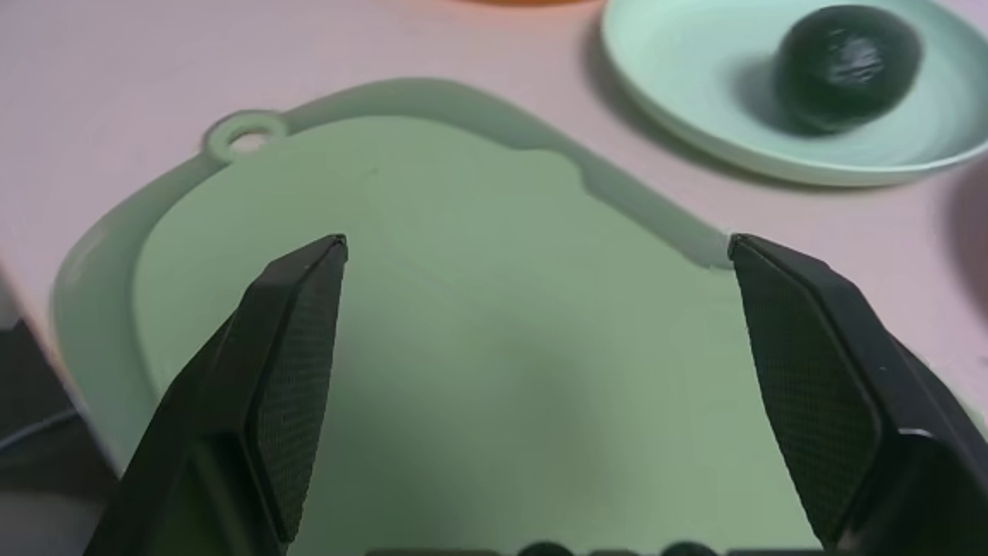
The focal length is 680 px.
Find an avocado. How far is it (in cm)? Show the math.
Position in the image: (851, 57)
Edge pixels: (848, 6), (848, 129)
Apparent size = 129 − 6 = 123 px
Real size ≈ 5.2 cm
Distance = focal length × real size ÷ apparent size = 680 × 5.2 ÷ 123 = 28.7 cm
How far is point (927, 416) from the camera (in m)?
0.077
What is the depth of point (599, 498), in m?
0.192
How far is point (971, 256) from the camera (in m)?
0.262
